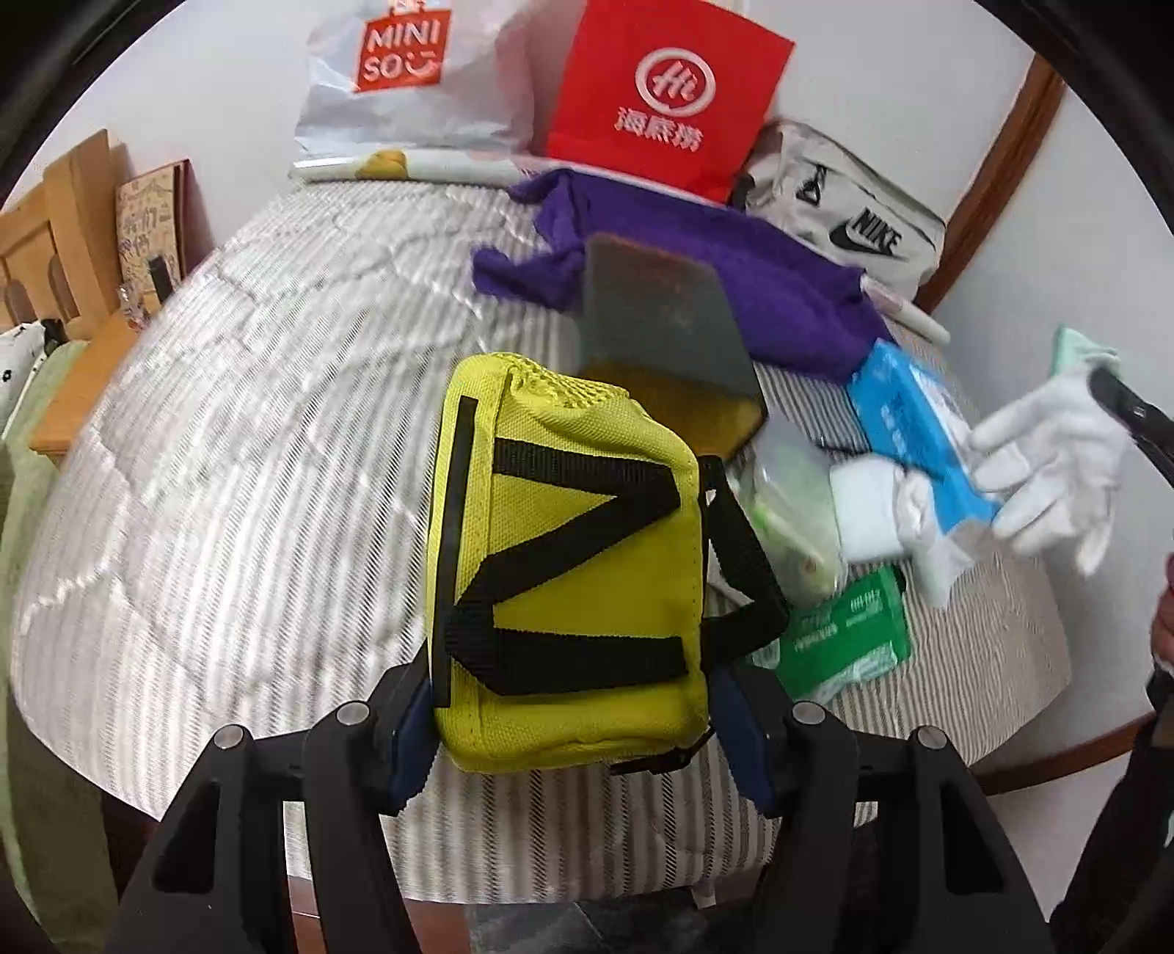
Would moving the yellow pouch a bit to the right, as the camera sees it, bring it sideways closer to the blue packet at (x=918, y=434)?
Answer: yes
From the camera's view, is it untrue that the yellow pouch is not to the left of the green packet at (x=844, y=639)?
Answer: yes
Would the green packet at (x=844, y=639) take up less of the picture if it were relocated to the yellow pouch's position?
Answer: no
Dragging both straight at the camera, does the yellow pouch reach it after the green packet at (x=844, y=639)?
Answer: no
